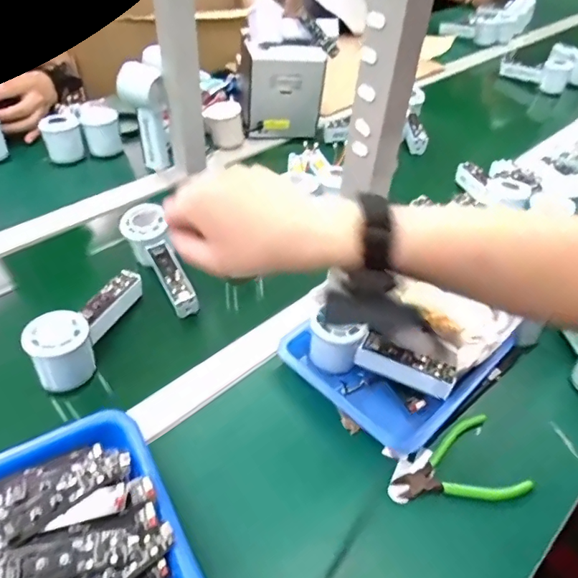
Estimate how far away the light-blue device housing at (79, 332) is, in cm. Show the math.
Edge pixels: (22, 350), (142, 284)
Real span across the line of sight ≈ 14.5 cm
Span in the image = √((142 - 22)² + (350 - 284)²) = 137 px
Focal length ≈ 480 px
Depth = focal length · real span / span in the image = 480 · 14.5 / 137 = 50.8 cm
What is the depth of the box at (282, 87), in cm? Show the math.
Edge pixels: (282, 44), (282, 138)
Real span across the line of sight ≈ 16.0 cm
Span in the image = 138 - 44 = 94 px
Depth = focal length · real span / span in the image = 480 · 16.0 / 94 = 81.7 cm
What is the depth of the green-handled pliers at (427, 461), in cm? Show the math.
Edge pixels: (388, 485), (534, 485)
Real span across the line of sight ≈ 13.1 cm
Span in the image = 534 - 388 = 146 px
Depth = focal length · real span / span in the image = 480 · 13.1 / 146 = 43.1 cm
